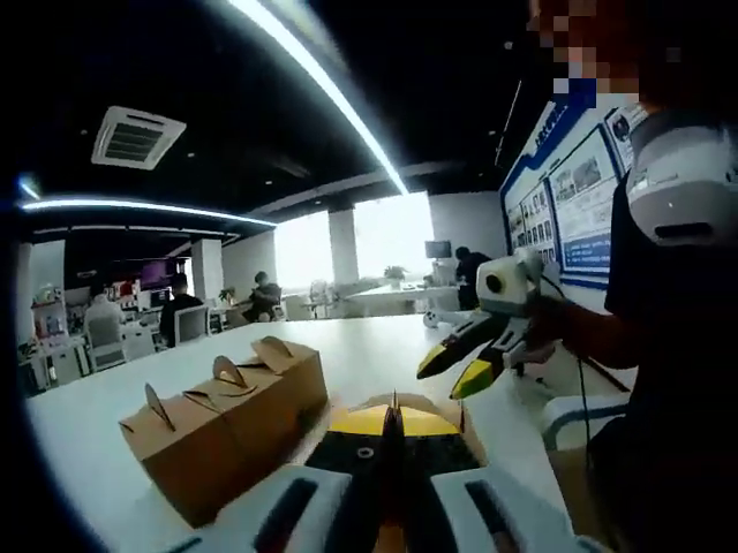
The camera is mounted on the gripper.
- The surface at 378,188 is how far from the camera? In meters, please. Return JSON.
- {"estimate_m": 4.40}
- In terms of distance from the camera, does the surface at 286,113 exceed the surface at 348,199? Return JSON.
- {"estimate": false}
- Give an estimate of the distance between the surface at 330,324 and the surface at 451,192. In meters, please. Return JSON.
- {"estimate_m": 4.26}
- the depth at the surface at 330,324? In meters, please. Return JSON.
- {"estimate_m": 1.04}
